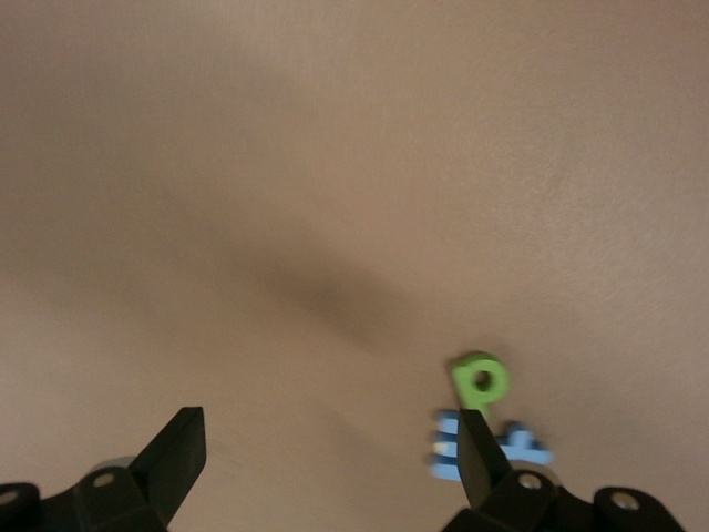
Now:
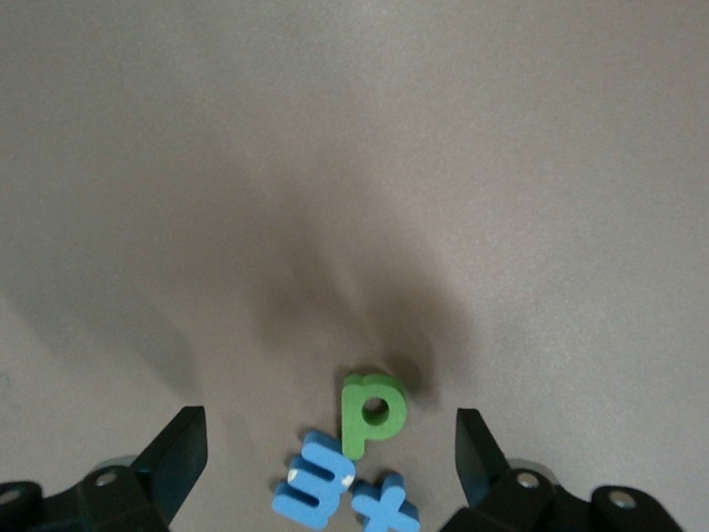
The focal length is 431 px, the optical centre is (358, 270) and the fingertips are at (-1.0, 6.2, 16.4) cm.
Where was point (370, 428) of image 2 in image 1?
[483, 394]
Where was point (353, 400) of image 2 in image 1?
[463, 378]
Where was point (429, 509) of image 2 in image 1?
[555, 440]
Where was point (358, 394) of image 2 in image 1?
[464, 372]
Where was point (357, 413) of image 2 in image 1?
[469, 387]
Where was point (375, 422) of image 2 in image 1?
[486, 389]
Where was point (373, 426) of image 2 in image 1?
[485, 392]
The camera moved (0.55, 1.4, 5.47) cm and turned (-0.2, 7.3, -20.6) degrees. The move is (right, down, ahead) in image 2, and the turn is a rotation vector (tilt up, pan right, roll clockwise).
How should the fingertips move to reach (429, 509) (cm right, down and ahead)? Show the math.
Same point in image 1: (555, 440)
Lens distortion: small
Corrected for the turn = (555, 440) rotated by (0.2, -7.3, 20.6) degrees = (425, 478)
Shift in y = 478 - 509 = -31 px
Pixels from centre = 478 - 270 = 208 px
Depth = (focal length · move down - pixels from centre · move ahead) / shift = (431 · 1.4 - 208 · 5.47) / (-31) = (603.4 - 1137.76) / (-31) = -534.36 / (-31) = 17.2 cm
Right of the camera = (x - centre x) · depth / focal length = (429 - 358) · 17.2 / 431 = 2.8 cm
Down from the camera = (y - centre y) · depth / focal length = (509 - 270) · 17.2 / 431 = 9.5 cm
Offset = (right, down, depth) - fingertips = (2.8, 9.5, 17.2) - (-1.0, 6.2, 16.4) = (3.8, 3.3, 0.8) cm
If I closed now, would that point be between the fingertips? no
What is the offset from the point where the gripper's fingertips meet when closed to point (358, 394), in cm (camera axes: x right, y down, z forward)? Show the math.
Same point in image 1: (464, 372)
Lens distortion: small
Corrected for the turn = (464, 372) rotated by (0.2, -7.3, 20.6) degrees = (367, 389)
Shift in x = 367 - 358 = 9 px, too small to triangulate
Depth by eye ≈ 15.8 cm
Right of the camera = (x - centre x) · depth / focal length = (358 - 358) · 15.8 / 431 = 0.0 cm
Down from the camera = (y - centre y) · depth / focal length = (394 - 270) · 15.8 / 431 = 4.5 cm
Offset = (right, down, depth) - fingertips = (0.0, 4.5, 15.8) - (-1.0, 6.2, 16.4) = (1.0, -1.7, -0.6) cm
If I closed now, would that point be between the fingertips? maybe
